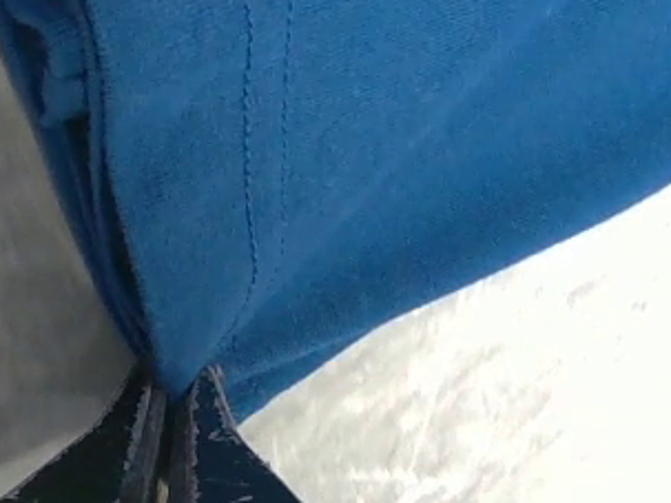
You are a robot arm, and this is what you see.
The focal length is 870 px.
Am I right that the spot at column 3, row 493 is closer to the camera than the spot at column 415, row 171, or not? yes
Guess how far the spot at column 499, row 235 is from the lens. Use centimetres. Looks like 18.8 cm.
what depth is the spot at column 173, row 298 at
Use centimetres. Approximately 13.4 cm.
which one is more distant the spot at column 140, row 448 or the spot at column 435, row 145 The spot at column 435, row 145 is farther.
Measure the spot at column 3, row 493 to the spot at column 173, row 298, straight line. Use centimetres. Roughly 4.7 cm.
